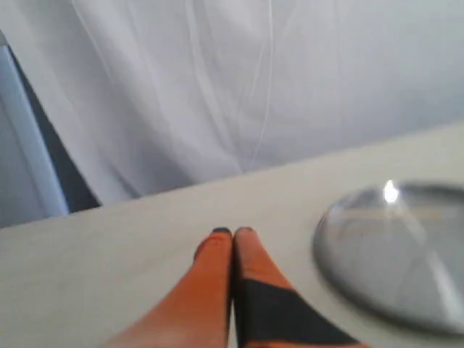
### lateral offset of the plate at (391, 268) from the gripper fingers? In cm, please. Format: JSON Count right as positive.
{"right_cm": 17.8}

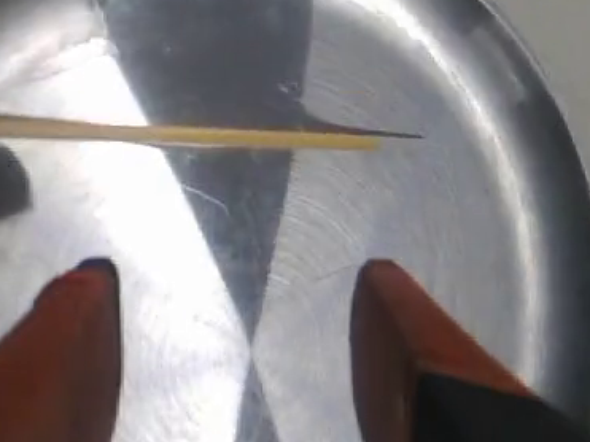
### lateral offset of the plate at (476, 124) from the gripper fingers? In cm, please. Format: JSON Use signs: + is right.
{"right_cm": 7.5}

